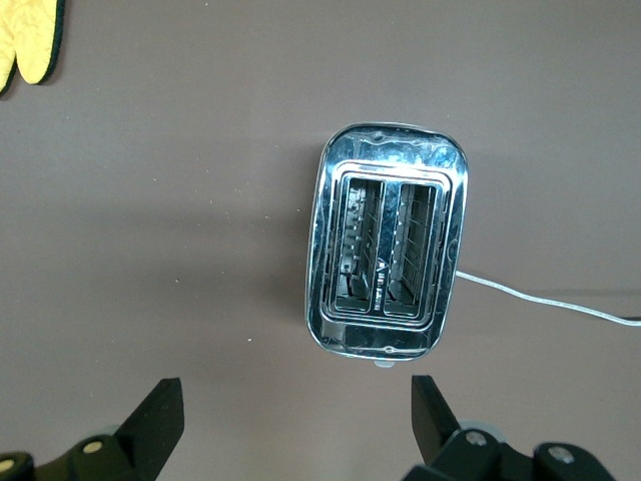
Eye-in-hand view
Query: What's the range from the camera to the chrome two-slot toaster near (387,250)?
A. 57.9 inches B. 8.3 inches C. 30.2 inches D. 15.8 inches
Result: D
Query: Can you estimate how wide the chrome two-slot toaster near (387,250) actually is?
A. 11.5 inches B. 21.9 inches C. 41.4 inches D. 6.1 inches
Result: D
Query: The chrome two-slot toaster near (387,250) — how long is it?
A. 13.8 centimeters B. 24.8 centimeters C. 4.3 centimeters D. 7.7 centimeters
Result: B
